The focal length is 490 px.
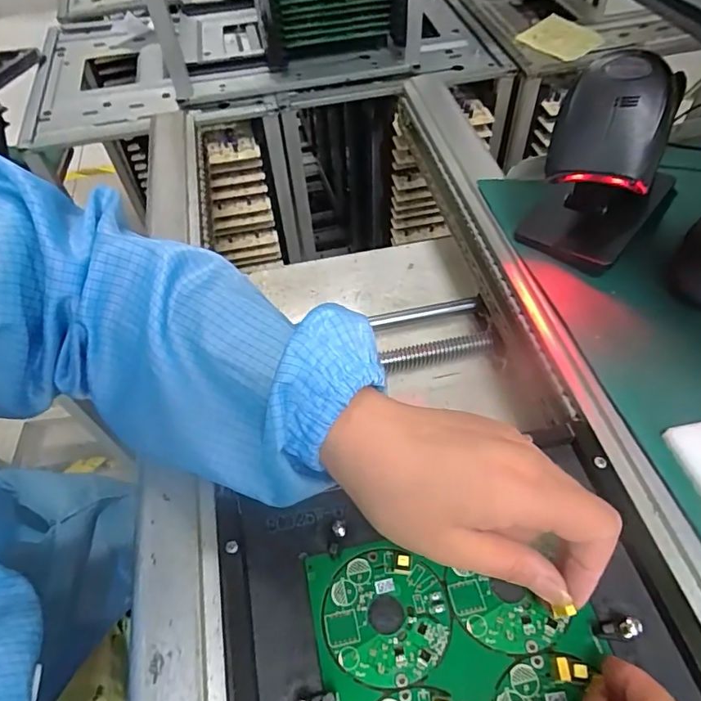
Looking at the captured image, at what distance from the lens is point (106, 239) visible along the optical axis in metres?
0.278

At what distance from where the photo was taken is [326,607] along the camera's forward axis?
0.854ft

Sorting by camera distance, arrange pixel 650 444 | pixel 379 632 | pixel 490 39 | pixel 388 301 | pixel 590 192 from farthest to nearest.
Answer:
pixel 490 39
pixel 388 301
pixel 590 192
pixel 650 444
pixel 379 632

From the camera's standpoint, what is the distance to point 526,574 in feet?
0.728

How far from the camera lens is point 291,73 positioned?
2.223ft

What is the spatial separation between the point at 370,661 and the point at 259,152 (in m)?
0.622

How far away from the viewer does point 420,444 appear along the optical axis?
0.228 metres

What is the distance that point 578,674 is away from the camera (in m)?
0.228

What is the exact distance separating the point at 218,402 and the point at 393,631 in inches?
6.08

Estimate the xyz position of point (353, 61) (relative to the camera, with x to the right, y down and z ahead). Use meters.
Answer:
(0.005, -0.389, 0.695)

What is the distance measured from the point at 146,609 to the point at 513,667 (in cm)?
19.2

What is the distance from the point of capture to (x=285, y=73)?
0.680 meters

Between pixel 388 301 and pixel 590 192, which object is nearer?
pixel 590 192

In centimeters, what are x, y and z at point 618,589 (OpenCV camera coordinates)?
(14.5, 12.9, 25.8)

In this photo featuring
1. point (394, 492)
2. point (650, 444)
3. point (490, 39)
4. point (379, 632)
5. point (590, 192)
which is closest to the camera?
point (394, 492)

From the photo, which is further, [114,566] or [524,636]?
[114,566]

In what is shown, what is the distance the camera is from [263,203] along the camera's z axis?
2.431 feet

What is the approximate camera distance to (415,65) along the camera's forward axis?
0.673 m

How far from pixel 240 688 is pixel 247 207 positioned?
633 millimetres

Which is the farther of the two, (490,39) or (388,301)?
(490,39)

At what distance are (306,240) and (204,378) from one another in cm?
55.8

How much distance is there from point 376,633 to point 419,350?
25.4 centimetres

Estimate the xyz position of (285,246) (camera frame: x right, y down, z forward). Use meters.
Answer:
(-0.102, -0.163, 0.800)
